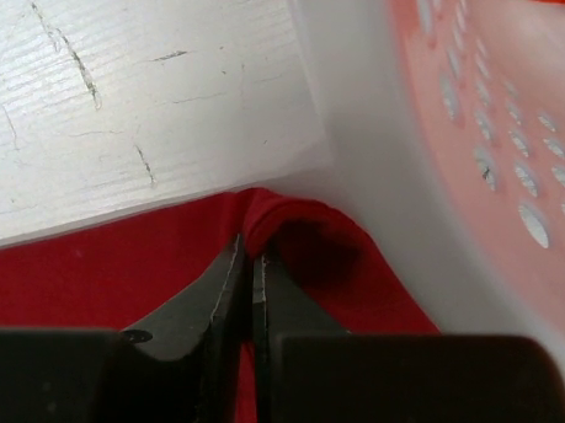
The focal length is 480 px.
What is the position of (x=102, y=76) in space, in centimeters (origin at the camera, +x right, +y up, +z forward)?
(-5.7, 4.3, 15.0)

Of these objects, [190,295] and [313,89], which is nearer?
[190,295]

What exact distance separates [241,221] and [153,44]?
0.062 metres

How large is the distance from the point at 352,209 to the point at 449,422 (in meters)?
0.123

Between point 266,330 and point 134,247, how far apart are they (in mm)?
107

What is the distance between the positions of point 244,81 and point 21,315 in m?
0.148

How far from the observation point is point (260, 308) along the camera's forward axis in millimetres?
94

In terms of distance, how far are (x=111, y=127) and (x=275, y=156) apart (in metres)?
0.056

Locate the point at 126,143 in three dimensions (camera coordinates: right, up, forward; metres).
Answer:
(-0.052, 0.023, 0.159)

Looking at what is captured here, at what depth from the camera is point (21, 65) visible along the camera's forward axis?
15.5 cm

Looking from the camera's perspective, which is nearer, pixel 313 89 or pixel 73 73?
pixel 313 89

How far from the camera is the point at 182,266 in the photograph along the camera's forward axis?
0.175 metres

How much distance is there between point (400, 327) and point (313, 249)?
0.131 ft

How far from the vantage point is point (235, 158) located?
15.3 cm

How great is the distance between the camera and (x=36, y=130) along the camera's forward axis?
0.543ft

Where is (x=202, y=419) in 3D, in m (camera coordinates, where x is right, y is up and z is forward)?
(-0.011, -0.028, 0.065)

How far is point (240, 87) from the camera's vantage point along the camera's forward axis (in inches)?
5.61

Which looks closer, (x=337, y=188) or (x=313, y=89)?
(x=313, y=89)

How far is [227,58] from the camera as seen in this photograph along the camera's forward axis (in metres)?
0.139

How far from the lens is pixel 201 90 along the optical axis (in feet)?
0.477

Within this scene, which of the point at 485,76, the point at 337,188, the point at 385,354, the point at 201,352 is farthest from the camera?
the point at 337,188

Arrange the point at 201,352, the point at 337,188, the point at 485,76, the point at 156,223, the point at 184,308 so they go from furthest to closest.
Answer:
the point at 156,223 → the point at 337,188 → the point at 485,76 → the point at 184,308 → the point at 201,352

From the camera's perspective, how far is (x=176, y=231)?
0.170m
